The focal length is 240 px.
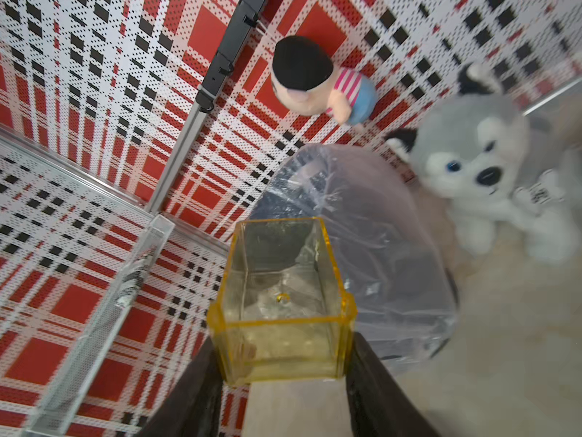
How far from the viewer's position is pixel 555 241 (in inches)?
11.85

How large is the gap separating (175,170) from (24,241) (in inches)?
15.34

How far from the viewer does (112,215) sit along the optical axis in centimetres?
71.2

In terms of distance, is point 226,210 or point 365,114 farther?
point 226,210

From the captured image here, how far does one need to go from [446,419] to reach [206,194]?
2.157 ft

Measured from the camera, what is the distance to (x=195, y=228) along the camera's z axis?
815mm

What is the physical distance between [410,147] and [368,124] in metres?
0.24

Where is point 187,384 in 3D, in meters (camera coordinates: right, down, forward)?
(-0.029, 0.044, 0.069)

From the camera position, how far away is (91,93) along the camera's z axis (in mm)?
509

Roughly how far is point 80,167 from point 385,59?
82.2 cm

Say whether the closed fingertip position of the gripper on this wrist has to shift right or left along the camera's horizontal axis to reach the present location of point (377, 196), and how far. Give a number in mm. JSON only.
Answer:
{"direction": "right", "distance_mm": 90}

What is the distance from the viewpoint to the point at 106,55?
1.472 ft

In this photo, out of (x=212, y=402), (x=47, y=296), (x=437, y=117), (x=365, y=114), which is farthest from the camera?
(x=47, y=296)

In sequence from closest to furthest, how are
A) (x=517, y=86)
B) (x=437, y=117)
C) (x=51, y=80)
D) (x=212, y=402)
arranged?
(x=212, y=402) → (x=437, y=117) → (x=517, y=86) → (x=51, y=80)

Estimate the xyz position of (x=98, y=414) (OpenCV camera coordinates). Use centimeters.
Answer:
(-41.2, 38.9, 51.0)

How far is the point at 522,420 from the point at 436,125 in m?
0.31

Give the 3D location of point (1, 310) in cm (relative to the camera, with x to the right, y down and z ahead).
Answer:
(-61.2, 18.2, 49.5)

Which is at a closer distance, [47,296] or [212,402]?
[212,402]

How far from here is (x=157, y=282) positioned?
69.7 cm

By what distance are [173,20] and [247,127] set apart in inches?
8.31

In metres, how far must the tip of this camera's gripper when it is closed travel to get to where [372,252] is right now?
0.17

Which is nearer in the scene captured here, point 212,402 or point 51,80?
point 212,402

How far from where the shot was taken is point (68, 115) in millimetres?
558

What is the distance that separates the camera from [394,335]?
0.27 metres

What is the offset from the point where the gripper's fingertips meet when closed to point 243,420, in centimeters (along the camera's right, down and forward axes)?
(-13.0, 47.7, 58.9)

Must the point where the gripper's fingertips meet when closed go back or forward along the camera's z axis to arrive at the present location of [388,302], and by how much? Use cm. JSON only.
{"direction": "forward", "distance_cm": 15.4}

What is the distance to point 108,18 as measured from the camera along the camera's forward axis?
1.327 feet
